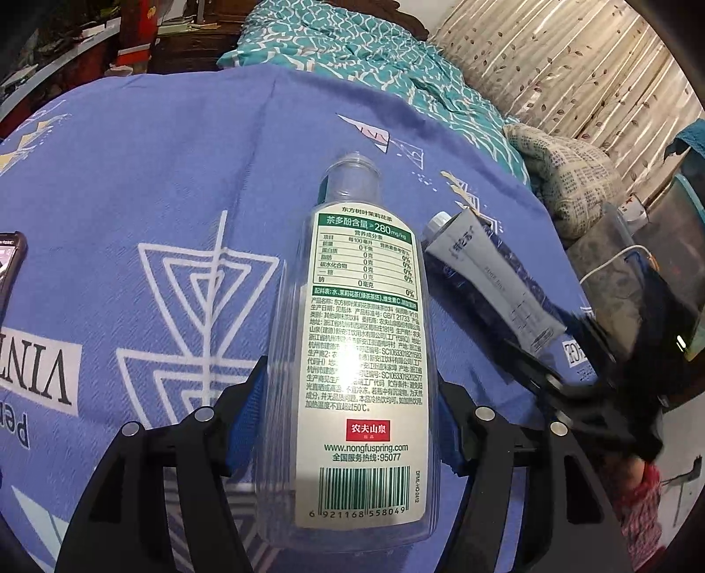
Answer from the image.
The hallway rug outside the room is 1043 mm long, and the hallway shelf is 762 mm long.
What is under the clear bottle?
A blue printed cloth
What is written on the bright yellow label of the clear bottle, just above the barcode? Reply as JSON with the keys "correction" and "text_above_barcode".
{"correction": "The bottle's label is mostly white with green parts, not bright yellow.", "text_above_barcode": "A red logo, the web address www.nongfuspring.com and a service hotline number, 95077"}
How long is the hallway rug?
1043 mm
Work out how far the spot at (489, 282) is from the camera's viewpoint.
6.5 inches or so.
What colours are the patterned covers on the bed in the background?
Teal and white
